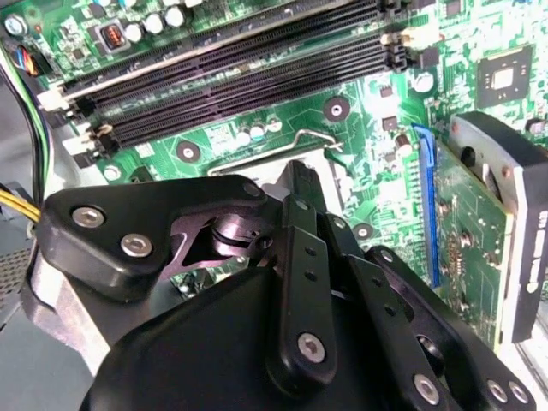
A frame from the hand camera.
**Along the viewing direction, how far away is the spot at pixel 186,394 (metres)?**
0.052 m

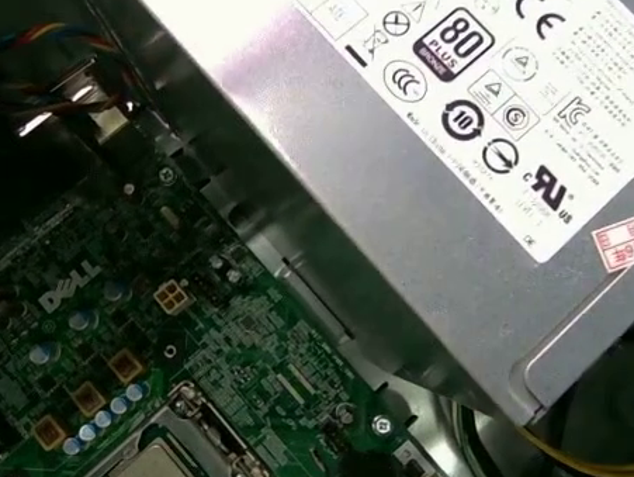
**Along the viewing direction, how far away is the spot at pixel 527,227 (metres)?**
0.086 m

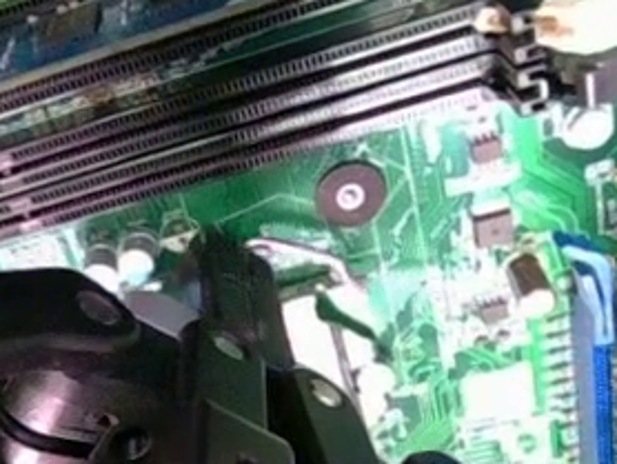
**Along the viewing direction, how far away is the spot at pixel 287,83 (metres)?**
0.139 m

